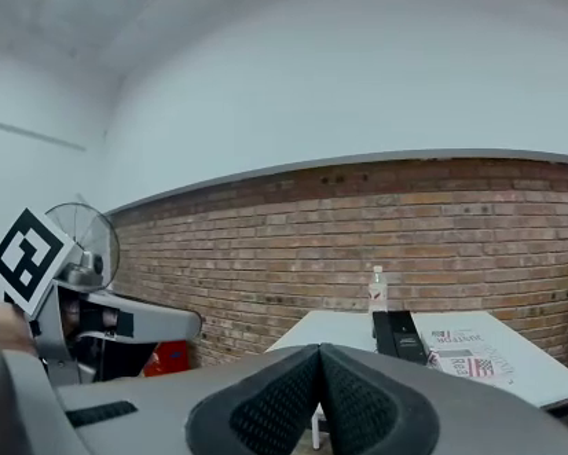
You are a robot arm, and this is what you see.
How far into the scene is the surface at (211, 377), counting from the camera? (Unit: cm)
The depth of the surface at (211, 377) is 7.0cm.
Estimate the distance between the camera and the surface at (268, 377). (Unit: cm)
The distance from the camera to the surface at (268, 377) is 7.1cm.
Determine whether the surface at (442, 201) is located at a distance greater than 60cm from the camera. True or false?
true
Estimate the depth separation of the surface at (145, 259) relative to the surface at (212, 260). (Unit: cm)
The camera's distance to the surface at (145, 259) is greater than its distance to the surface at (212, 260) by 37.2cm.
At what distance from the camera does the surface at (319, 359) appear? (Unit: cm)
The photo places the surface at (319, 359) at a depth of 9.6cm.
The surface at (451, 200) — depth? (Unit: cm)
In this image, the depth of the surface at (451, 200) is roughly 72.7cm.
